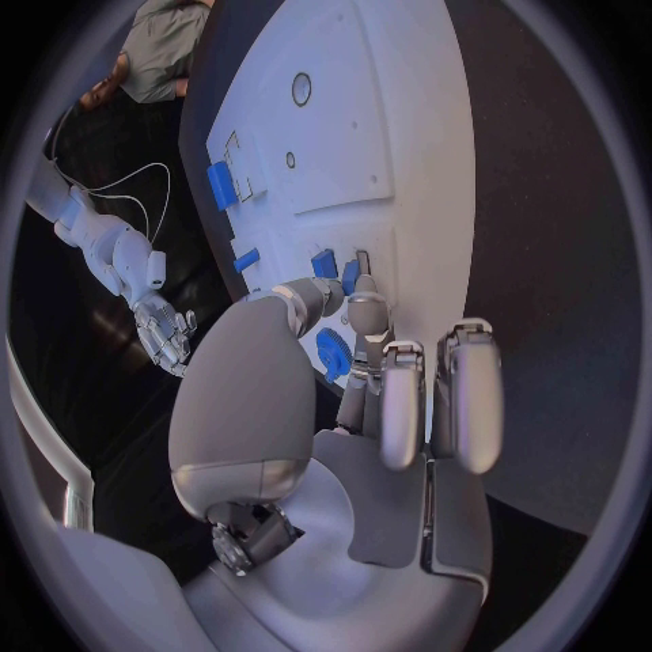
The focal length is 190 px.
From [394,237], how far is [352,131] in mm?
66

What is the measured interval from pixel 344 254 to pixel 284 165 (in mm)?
94

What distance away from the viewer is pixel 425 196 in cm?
9.3

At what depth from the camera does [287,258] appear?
8.98 inches

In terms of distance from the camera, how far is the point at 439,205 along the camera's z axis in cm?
9.0

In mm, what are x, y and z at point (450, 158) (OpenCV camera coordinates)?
(67, -75, 72)

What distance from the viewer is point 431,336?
13.8 cm

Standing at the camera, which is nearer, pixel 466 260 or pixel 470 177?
pixel 470 177

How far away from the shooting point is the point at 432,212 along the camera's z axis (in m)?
0.095

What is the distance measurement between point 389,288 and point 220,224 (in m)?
0.449

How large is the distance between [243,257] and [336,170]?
0.180 m

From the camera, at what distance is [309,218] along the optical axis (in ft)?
0.562

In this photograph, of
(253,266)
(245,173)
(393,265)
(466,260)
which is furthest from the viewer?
(253,266)

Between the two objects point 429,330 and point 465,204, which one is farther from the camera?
point 429,330

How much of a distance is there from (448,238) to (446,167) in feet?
0.114

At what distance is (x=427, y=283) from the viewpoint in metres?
0.120

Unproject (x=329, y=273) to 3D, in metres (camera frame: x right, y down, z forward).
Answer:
(0.001, -0.039, 0.162)

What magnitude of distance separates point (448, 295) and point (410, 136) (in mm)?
87

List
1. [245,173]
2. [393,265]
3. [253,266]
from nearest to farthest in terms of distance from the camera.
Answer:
1. [393,265]
2. [245,173]
3. [253,266]

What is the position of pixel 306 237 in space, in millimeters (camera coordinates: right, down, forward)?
(-23, -74, 179)

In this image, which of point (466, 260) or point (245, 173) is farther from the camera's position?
point (245, 173)

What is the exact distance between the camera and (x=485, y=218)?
75 millimetres

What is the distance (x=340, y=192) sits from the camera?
0.415 feet
